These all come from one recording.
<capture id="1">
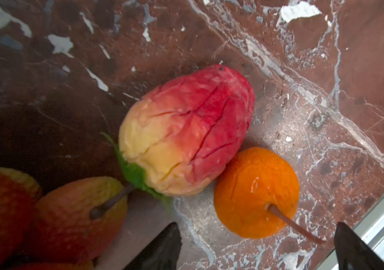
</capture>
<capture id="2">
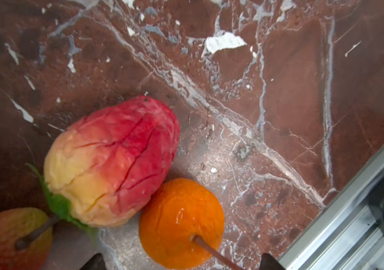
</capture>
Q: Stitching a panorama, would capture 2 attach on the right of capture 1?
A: Yes
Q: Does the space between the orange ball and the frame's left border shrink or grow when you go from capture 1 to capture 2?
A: Shrink
